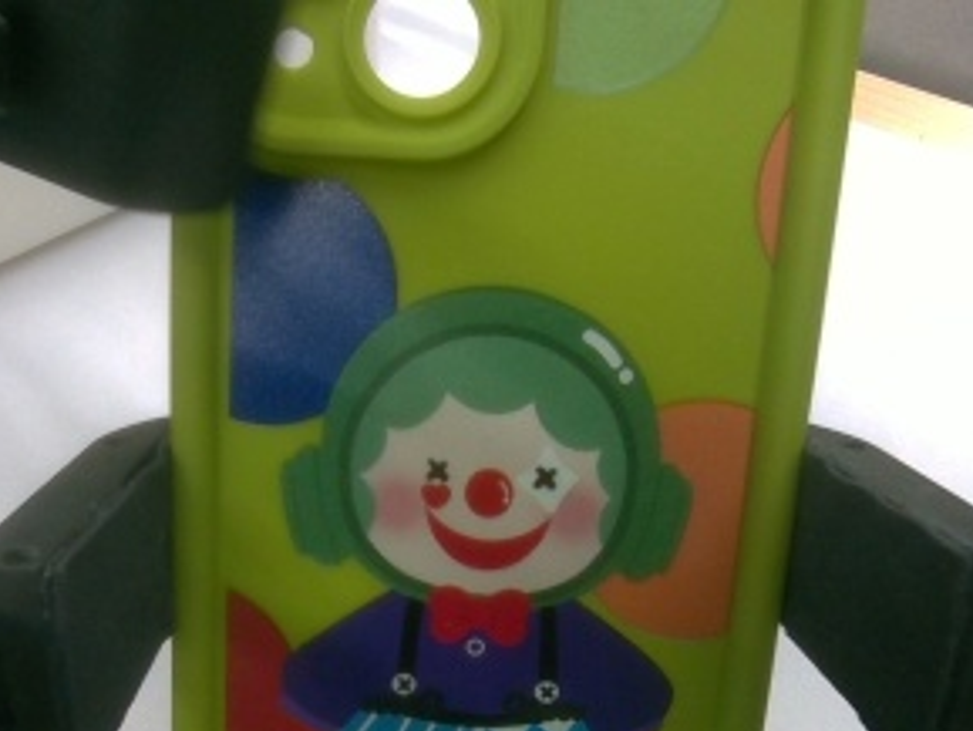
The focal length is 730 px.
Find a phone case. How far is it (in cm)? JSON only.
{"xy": [499, 291], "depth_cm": 7.5}
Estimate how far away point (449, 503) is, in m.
0.08
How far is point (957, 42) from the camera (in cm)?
181.1
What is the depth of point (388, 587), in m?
0.08
